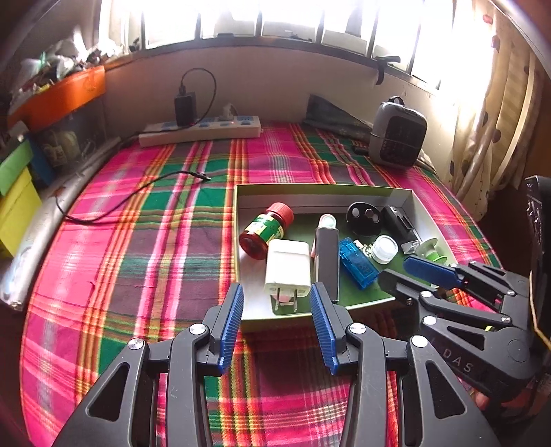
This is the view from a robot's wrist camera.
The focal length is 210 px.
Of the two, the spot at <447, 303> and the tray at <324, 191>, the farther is the tray at <324, 191>.
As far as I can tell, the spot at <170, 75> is 0.34 m from the camera.
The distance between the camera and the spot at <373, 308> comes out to 0.15 m.
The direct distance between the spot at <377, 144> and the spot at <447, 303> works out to 0.34 m.
